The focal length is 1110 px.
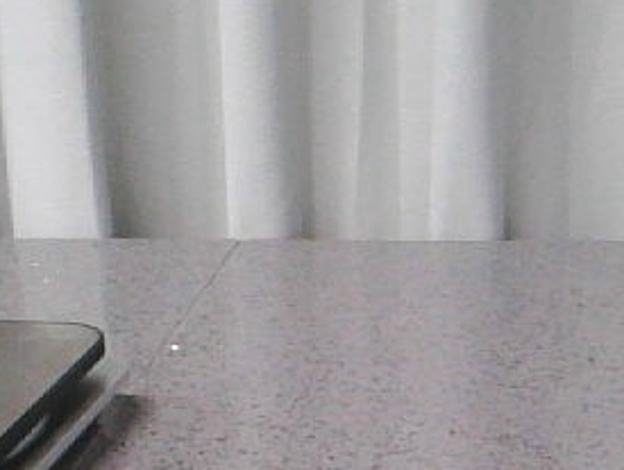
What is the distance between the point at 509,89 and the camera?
2.355 feet

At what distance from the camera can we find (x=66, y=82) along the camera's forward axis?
73.3 centimetres

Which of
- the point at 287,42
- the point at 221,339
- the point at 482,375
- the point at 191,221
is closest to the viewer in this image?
the point at 482,375

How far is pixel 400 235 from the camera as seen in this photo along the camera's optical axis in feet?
2.45

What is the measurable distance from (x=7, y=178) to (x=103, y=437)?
372 millimetres

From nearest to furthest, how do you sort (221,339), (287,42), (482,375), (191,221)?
(482,375)
(221,339)
(287,42)
(191,221)

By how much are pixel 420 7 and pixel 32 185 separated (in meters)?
0.29

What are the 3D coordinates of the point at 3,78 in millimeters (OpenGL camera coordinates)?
(-205, 104, -750)

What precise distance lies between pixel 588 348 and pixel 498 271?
0.14m

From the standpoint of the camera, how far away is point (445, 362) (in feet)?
1.69

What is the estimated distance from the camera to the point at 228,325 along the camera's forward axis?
1.878 ft

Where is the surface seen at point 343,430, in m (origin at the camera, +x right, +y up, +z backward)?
(0.013, -0.078, -0.445)

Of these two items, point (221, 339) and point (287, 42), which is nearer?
point (221, 339)

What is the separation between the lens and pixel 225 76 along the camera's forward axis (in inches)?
28.35

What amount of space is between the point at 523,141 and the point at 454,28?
89 millimetres

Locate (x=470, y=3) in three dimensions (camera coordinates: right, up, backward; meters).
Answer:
(0.097, 0.141, -0.692)

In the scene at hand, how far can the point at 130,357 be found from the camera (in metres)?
0.53

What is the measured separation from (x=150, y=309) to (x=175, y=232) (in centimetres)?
18.2

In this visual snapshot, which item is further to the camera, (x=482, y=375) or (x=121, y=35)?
(x=121, y=35)

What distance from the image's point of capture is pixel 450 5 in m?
0.69

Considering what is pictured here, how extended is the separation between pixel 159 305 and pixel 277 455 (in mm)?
204

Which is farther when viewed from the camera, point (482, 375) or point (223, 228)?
point (223, 228)

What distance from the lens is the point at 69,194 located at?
0.75m
